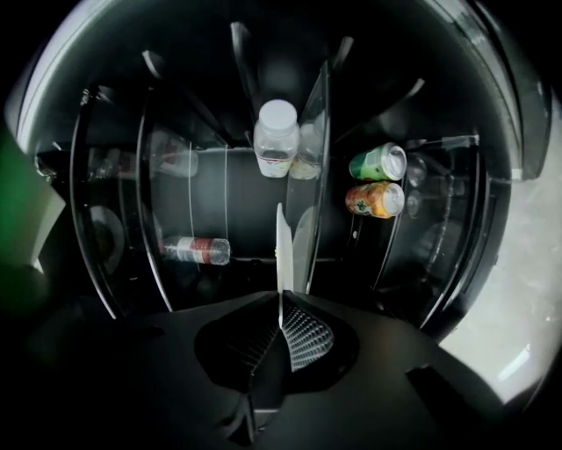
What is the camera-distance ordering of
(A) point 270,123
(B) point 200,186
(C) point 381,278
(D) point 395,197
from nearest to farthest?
(A) point 270,123 → (D) point 395,197 → (C) point 381,278 → (B) point 200,186

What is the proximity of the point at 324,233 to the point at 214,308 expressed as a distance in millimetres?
298

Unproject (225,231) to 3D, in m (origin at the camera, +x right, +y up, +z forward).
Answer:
(-0.136, -0.014, 0.307)

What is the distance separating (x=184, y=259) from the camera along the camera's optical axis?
0.914ft

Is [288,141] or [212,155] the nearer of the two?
[288,141]

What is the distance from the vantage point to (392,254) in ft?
0.708

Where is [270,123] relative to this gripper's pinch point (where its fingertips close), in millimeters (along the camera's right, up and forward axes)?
(-5, 157, 9)

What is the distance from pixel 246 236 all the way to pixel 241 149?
0.658 feet

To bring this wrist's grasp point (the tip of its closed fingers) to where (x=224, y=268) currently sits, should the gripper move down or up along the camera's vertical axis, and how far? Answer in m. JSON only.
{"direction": "down", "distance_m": 0.051}

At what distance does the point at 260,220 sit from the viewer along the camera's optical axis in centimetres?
30.4

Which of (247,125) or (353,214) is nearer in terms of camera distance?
(247,125)

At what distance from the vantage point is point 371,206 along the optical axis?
0.643ft

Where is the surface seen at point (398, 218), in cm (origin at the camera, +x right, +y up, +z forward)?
(21.0, 1.4, 19.5)

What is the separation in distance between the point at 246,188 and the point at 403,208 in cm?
31.7

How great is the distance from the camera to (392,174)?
164 mm

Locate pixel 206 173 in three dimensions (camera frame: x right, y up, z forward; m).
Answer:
(-0.175, 0.123, 0.276)

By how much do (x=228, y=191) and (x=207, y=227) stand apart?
0.104 metres

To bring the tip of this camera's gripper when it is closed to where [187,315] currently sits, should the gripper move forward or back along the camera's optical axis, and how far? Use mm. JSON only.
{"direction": "back", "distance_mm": 54}

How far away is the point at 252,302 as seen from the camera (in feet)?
0.265

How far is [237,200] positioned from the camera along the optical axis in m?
0.293

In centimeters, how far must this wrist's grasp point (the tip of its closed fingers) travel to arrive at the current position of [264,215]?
21.2

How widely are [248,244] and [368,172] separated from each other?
296mm

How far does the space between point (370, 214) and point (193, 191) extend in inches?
15.05

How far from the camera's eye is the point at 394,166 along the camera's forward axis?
0.158m

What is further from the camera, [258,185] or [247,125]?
[258,185]

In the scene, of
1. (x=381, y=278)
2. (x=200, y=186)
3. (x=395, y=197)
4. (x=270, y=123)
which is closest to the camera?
(x=270, y=123)

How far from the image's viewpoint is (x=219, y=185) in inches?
11.17
